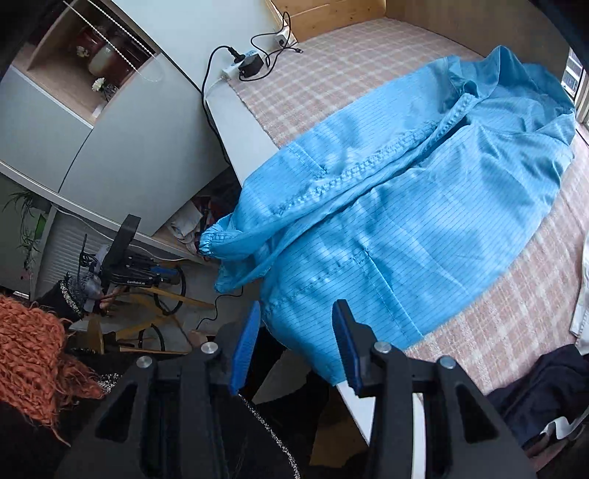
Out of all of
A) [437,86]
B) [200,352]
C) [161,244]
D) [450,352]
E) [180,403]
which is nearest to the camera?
[180,403]

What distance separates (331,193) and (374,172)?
51 mm

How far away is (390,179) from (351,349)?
0.184 m

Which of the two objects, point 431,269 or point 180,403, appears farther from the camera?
point 431,269

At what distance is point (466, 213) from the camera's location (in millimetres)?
174

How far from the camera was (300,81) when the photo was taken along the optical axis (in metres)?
0.348

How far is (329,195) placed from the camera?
0.706ft

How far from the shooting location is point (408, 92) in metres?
0.256

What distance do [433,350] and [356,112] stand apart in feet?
1.019

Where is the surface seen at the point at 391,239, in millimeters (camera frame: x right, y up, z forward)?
(90, 4, 196)

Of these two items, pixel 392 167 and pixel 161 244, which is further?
pixel 161 244

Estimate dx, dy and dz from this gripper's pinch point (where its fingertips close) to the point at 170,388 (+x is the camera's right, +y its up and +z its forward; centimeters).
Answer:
(-4.4, -1.4, -7.1)

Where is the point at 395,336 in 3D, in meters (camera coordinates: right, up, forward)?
(0.092, -0.083, 0.179)

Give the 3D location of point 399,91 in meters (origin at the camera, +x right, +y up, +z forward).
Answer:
(0.162, 0.234, 0.262)

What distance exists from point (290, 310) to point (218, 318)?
106.4 cm

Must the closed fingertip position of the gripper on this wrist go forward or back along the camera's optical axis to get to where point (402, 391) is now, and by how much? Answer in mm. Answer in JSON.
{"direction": "back", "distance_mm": 80}

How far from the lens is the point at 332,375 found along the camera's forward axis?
17.7 centimetres

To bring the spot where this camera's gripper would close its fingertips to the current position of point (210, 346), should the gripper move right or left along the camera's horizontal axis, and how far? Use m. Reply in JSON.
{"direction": "left", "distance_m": 0.031}

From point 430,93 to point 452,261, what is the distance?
25.8 centimetres

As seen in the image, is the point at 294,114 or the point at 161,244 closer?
the point at 294,114

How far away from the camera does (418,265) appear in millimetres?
185

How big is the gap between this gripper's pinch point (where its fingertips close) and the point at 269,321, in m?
0.109

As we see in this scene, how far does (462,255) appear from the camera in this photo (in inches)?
6.80

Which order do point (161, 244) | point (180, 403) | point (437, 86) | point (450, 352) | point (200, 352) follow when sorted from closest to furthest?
point (180, 403) → point (200, 352) → point (450, 352) → point (437, 86) → point (161, 244)

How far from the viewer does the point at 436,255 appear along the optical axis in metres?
0.180

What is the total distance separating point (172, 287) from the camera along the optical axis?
3.966 ft

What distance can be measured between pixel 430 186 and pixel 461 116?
0.113 m
